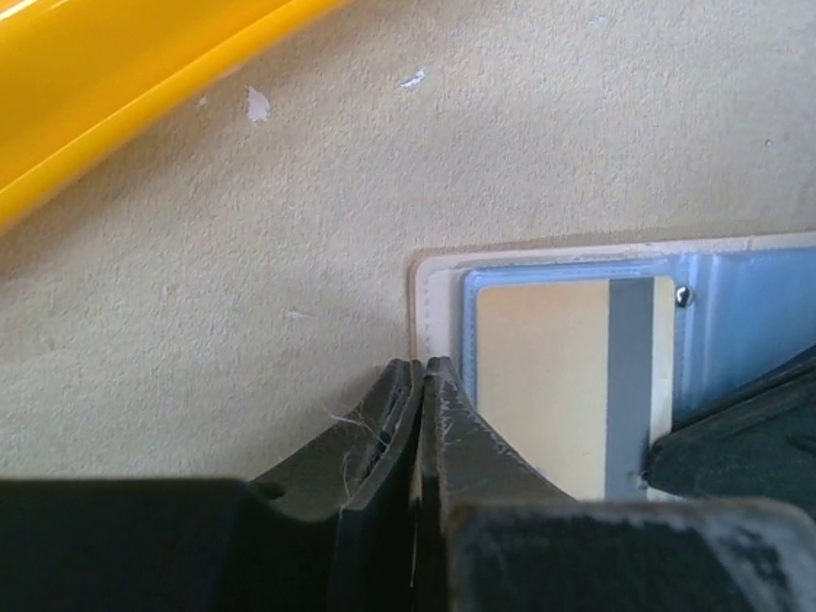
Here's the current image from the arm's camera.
(1) How far does the camera sit from the yellow bin located at (31, 28)?
[1] 78.1 cm
[2] 36.7 cm
[3] 8.1 cm
[4] 17.3 cm
Solution: [3]
(2) L/R offset to the yellow bin located at (31, 28) from the tips?
[1] 4.8 cm to the right
[2] 4.8 cm to the left
Solution: [2]
